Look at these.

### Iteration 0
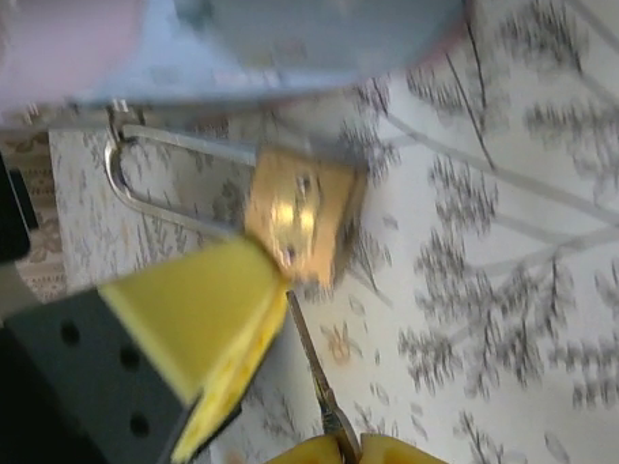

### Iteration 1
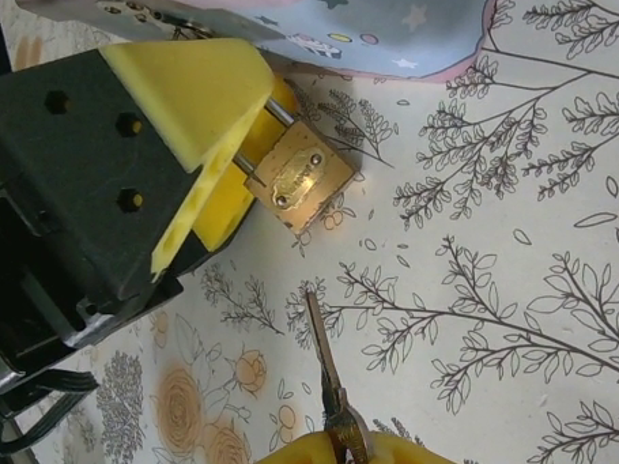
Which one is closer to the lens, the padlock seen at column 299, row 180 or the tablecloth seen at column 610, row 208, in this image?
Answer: tablecloth
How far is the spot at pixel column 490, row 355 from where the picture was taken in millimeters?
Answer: 134
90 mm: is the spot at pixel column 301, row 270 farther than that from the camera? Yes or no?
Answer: yes
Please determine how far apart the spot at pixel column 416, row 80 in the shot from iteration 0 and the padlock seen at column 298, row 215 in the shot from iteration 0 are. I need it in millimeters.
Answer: 40
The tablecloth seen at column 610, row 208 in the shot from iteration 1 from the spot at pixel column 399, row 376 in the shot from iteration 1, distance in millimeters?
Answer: 74
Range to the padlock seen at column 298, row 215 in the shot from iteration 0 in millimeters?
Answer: 127
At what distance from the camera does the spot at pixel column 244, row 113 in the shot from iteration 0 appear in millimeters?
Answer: 183
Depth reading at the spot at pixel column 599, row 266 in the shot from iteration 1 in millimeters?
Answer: 117
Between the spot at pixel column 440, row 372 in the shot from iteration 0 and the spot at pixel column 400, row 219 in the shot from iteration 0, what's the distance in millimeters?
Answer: 35
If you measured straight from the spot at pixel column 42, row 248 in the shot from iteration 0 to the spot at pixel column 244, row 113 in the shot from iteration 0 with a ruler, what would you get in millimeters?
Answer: 618
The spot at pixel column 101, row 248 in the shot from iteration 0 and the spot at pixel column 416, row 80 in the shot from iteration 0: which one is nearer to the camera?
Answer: spot at pixel column 416, row 80 in the shot from iteration 0
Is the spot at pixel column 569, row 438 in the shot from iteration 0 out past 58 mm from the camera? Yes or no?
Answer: yes
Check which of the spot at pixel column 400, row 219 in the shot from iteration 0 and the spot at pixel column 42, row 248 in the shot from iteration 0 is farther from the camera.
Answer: spot at pixel column 42, row 248 in the shot from iteration 0
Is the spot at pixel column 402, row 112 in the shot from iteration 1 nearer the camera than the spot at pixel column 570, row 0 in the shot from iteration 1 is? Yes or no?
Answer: no
